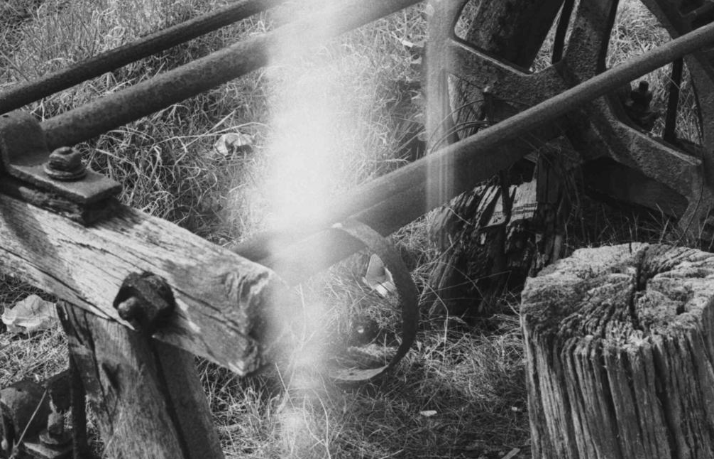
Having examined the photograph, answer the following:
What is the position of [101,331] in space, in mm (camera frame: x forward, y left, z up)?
(2777, 502, -199)

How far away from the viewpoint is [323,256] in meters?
3.23

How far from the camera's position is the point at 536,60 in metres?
5.15

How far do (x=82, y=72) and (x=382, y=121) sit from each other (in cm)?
168

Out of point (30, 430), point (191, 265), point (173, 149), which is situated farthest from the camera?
point (173, 149)

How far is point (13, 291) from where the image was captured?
4.11 m

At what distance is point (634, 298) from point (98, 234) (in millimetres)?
1011

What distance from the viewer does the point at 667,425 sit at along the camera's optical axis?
104 inches

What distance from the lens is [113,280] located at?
261 cm

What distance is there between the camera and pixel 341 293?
4112 millimetres

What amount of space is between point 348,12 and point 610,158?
1.28m

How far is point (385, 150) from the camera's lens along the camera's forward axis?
461 centimetres

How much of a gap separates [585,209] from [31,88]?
193cm

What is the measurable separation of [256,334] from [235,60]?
913 mm

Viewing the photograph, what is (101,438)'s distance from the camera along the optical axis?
3.12 meters

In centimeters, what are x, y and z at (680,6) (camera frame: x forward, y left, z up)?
(400, -92, 63)

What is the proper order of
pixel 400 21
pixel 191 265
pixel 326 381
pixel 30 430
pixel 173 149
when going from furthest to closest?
pixel 400 21 > pixel 173 149 > pixel 326 381 > pixel 30 430 > pixel 191 265

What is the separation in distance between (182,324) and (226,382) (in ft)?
4.21

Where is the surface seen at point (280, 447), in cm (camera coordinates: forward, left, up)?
(352, 19, -54)

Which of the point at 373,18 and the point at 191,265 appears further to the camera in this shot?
the point at 373,18

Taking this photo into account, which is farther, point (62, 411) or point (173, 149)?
point (173, 149)

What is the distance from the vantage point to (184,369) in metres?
2.82

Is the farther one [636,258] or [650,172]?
[650,172]
